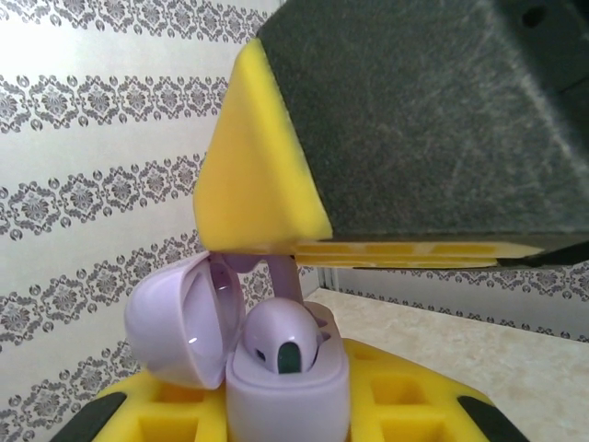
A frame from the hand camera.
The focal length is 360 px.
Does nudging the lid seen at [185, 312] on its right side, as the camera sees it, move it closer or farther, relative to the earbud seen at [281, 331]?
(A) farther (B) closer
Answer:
(A)
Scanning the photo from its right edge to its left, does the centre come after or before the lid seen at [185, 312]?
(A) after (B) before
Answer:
(B)
